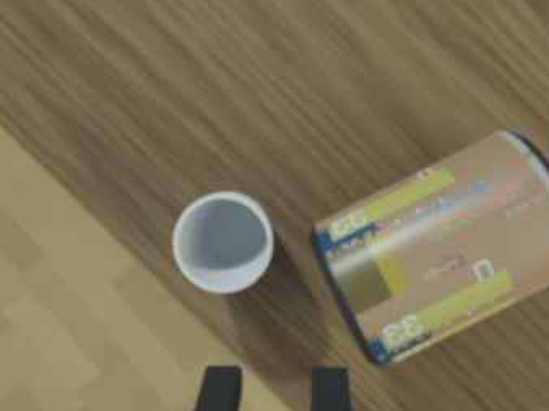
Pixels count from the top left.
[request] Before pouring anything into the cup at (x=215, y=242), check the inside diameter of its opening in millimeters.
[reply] 41 mm
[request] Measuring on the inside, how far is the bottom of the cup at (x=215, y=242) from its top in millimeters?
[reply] 43 mm
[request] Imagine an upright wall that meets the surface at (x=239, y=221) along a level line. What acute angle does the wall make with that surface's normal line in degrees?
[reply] 0°
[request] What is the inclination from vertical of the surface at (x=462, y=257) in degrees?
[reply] 87°
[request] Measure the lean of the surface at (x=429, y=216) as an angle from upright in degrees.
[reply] 53°
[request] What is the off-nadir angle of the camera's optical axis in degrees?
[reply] 8°
